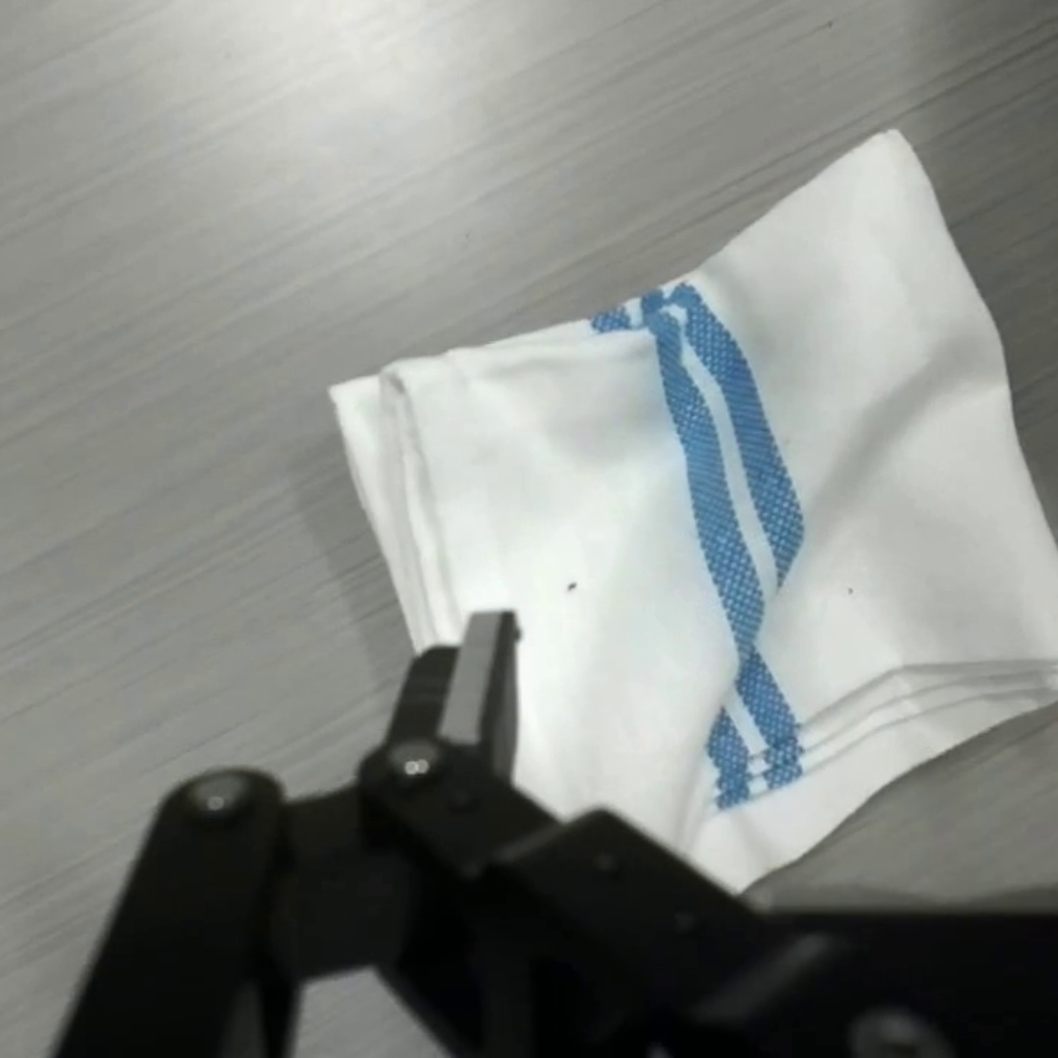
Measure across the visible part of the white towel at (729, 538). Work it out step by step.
Physical size ≈ 14.4 cm
Opposite edges: (622, 306), (855, 809)
Size in pixels = √((855 − 622)² + (809 − 306)²) = 554 px
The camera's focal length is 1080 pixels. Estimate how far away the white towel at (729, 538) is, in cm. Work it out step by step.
Depth = focal length × physical size / size in pixels = 1080 × 14.4 / 554 = 28.1 cm
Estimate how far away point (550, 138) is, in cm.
28.4
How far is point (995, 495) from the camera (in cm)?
26.8
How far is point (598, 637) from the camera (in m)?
0.27
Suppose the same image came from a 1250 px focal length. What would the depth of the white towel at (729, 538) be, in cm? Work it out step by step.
Depth = focal length × physical size / size in pixels = 1250 × 14.4 / 554 = 32.5 cm
